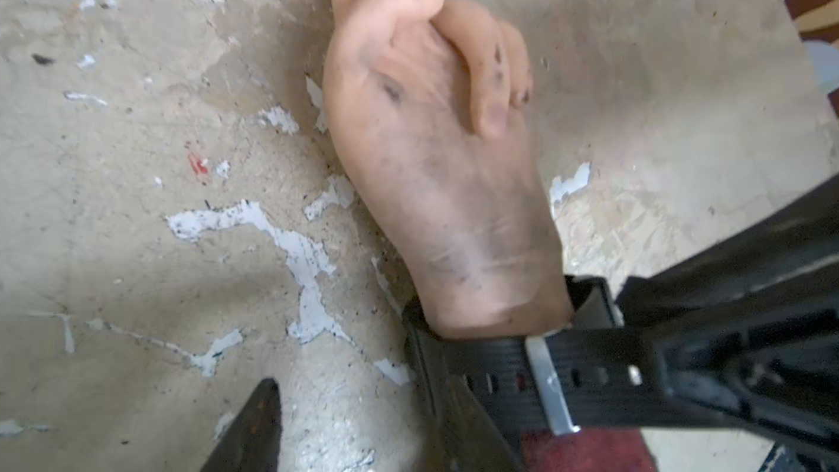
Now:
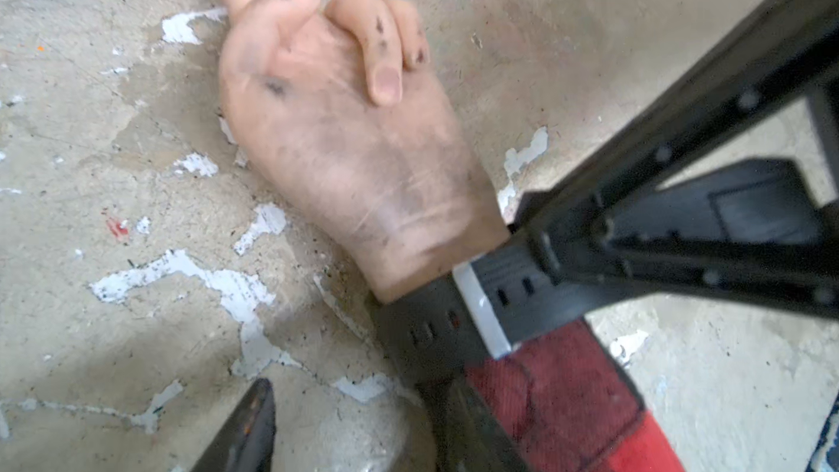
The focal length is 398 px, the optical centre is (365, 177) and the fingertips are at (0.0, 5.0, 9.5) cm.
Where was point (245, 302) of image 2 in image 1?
[308, 268]
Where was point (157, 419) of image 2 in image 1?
[215, 364]
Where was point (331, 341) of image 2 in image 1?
[379, 322]
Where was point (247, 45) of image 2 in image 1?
[367, 37]
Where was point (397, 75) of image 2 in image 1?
[504, 111]
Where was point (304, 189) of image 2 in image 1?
[397, 205]
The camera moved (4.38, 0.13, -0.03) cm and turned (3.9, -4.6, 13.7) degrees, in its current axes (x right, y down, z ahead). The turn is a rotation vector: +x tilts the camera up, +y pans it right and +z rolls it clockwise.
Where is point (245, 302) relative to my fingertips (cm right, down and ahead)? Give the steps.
Same point in image 1: (308, 268)
Lens distortion: small
Without the rotation = (308, 268) rotated by (-3.9, 4.6, -13.7) degrees = (366, 303)
Parallax in x = 366 - 245 = 121 px
Pixels from centre = 366 - 365 = 1 px
Depth = (focal length · move right - pixels from centre · move ahead) / parallax = (398 · 4.38 - 1 · (-0.03)) / 121 = (1743.24 - (-0.03)) / 121 = 1743.27 / 121 = 14.4 cm
Right of the camera ≈ -4.3 cm
Down from the camera ≈ 4.2 cm
Offset = (right, down, depth) - fingertips = (-4.3, 4.2, 14.4) - (0.0, 5.0, 9.5) = (-4.3, -0.8, 4.9) cm
Between the fingers? no
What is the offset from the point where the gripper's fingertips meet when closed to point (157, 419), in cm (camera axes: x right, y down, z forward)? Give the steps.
Same point in image 1: (215, 364)
Lens distortion: small
Without the rotation = (215, 364) rotated by (-3.9, 4.6, -13.7) degrees = (297, 421)
Parallax in x = 297 - 157 = 140 px
Pixels from centre = 297 - 365 = -68 px
Depth = (focal length · move right - pixels from centre · move ahead) / parallax = (398 · 4.38 - (-68) · (-0.03)) / 140 = (1743.24 - 2.04) / 140 = 1741.2 / 140 = 12.4 cm
Right of the camera ≈ -6.5 cm
Down from the camera ≈ 7.1 cm
Offset = (right, down, depth) - fingertips = (-6.5, 7.1, 12.4) - (0.0, 5.0, 9.5) = (-6.5, 2.1, 2.9) cm
Between the fingers? no
